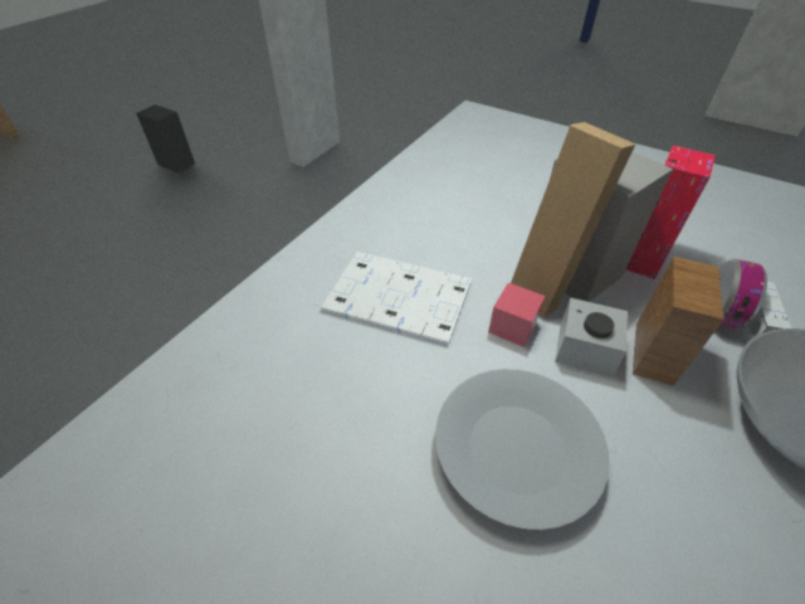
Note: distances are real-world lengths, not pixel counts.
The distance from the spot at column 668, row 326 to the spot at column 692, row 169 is 8.2 inches.
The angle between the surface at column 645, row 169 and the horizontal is 0 deg.
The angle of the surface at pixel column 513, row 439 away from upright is 90 deg.
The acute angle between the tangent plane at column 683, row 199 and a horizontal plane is 90 deg.
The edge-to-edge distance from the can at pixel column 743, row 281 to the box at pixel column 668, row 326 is 1.6 inches.
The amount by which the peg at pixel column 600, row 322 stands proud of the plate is 0.4 inches.
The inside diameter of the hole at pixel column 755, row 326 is 0.9 inches.
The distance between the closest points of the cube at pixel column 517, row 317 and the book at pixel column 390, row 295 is 1.7 inches.
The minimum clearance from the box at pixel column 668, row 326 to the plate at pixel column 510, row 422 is 3.7 inches.
